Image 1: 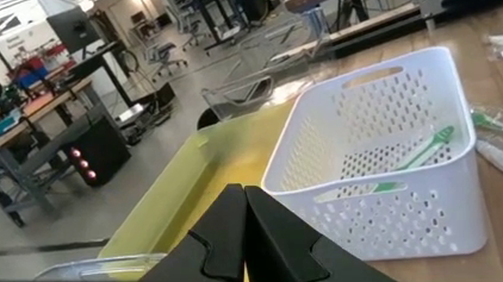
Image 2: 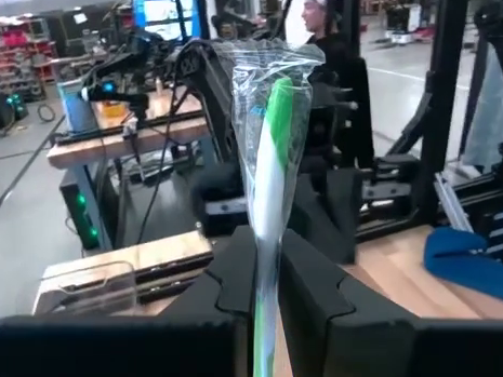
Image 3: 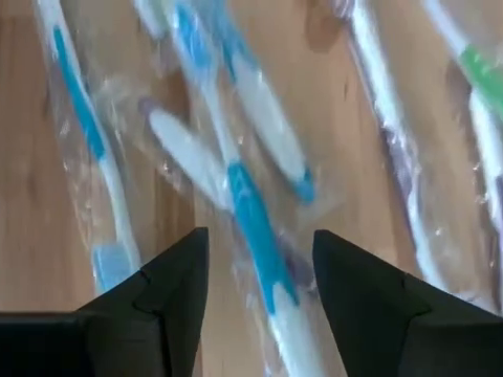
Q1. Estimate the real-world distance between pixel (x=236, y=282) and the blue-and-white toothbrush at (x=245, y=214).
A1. 0.03 metres

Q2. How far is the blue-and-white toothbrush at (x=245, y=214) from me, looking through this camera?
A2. 0.14 metres

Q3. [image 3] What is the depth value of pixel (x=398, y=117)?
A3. 0.16 metres

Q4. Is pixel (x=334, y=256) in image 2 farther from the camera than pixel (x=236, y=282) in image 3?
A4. yes

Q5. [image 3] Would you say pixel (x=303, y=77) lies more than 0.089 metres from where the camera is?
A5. yes

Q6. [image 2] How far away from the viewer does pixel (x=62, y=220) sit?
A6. 2.66 metres

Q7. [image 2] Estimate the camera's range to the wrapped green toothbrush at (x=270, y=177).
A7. 0.10 metres

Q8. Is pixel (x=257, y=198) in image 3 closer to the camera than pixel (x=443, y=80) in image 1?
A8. yes

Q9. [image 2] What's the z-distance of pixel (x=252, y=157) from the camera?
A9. 0.10 metres

